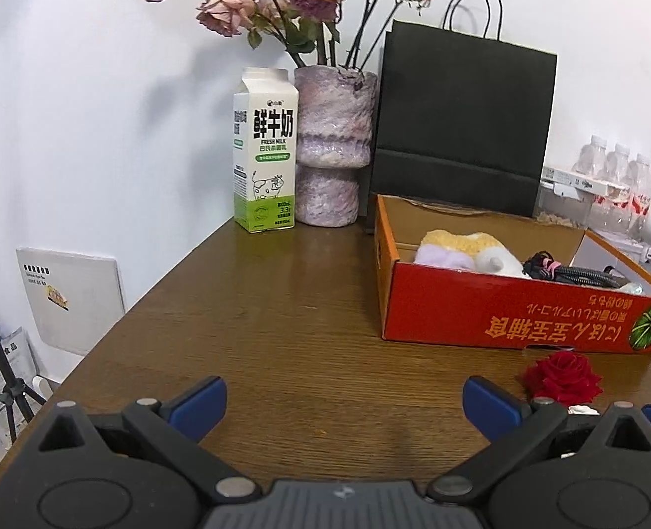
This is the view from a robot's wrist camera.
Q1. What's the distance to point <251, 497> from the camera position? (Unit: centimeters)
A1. 5

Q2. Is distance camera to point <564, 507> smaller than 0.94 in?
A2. no

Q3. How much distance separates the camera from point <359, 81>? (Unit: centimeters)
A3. 47

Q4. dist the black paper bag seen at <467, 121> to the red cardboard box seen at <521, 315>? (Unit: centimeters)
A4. 33

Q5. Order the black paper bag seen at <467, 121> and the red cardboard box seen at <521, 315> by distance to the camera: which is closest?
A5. red cardboard box

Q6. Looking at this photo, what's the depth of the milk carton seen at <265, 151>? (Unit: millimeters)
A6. 487

